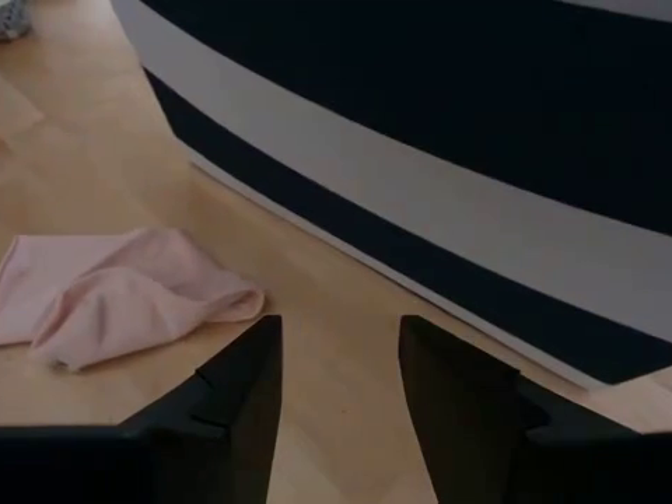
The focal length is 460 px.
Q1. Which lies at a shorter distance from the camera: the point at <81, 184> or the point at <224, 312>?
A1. The point at <224, 312>.

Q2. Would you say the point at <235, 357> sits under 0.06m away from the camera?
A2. No.

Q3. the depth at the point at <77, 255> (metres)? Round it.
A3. 0.31m.

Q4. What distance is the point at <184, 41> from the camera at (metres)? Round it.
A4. 0.23m.

